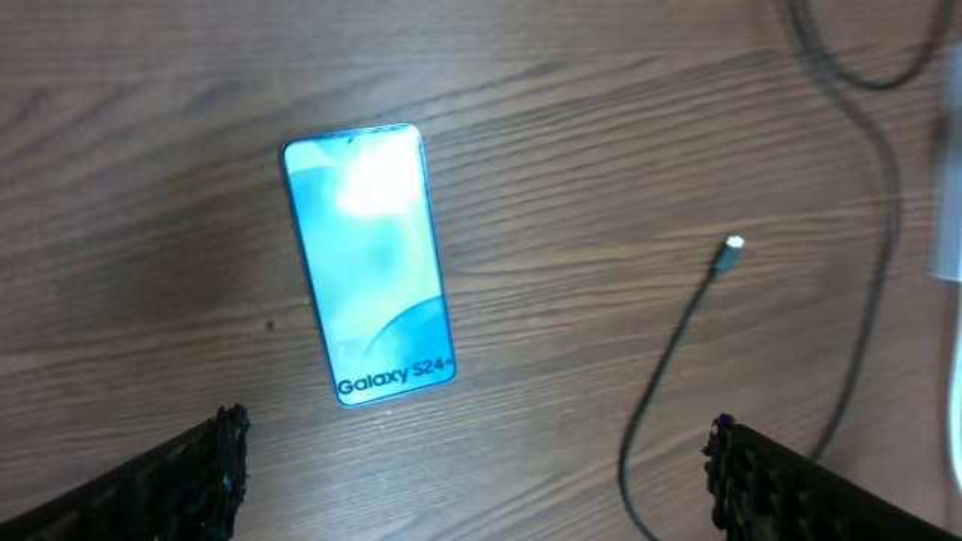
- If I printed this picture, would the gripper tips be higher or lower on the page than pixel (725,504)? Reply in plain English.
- In the picture, the gripper tips appear higher than pixel (725,504).
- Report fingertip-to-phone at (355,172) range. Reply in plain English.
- 20.8 centimetres from the fingertips.
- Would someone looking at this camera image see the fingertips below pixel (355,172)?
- Yes.
